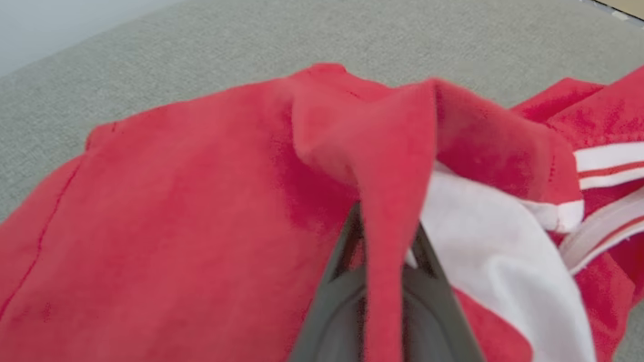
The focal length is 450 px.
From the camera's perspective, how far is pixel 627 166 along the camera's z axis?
0.15 meters

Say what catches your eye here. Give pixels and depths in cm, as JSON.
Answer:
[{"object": "garment", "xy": [152, 264], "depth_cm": 12.2}]

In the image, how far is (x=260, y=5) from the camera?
34.8 cm

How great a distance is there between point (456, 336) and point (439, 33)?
0.987 ft

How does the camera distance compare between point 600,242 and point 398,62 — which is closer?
point 600,242

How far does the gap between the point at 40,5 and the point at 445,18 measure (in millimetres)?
381

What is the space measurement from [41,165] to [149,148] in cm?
12.4

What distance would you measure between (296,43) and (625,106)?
211mm

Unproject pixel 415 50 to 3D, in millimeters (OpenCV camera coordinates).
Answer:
(65, -92, 306)

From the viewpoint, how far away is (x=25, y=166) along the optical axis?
0.23m

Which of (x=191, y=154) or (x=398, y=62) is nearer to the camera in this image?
(x=191, y=154)

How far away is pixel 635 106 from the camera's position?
0.520ft

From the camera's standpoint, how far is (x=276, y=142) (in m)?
0.14

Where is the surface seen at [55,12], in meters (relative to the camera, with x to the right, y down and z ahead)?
(-0.262, -0.167, 0.450)

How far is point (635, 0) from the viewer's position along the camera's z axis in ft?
3.23

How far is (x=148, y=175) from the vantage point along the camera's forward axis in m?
0.14

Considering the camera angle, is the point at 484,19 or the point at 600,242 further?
the point at 484,19

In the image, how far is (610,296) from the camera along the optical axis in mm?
145
